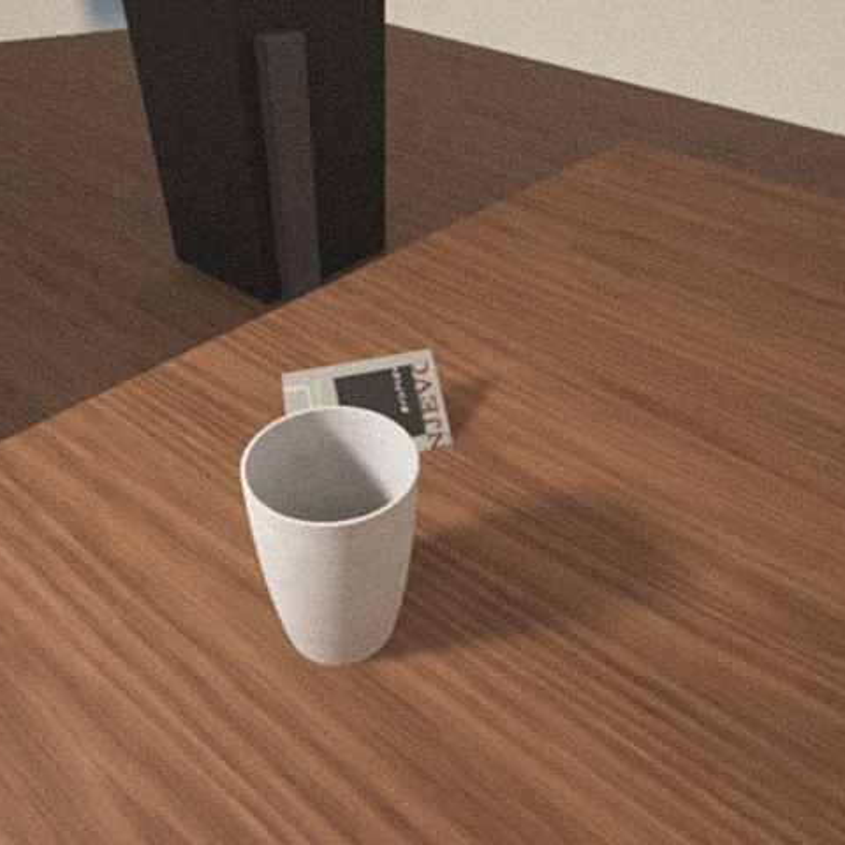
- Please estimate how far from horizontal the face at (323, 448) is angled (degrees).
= 89
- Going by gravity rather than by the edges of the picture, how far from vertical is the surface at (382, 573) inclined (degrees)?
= 3
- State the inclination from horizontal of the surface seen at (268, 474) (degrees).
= 89
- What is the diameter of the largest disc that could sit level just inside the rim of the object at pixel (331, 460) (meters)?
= 0.077
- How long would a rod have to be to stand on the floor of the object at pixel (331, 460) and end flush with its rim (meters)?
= 0.118
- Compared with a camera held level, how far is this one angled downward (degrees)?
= 40
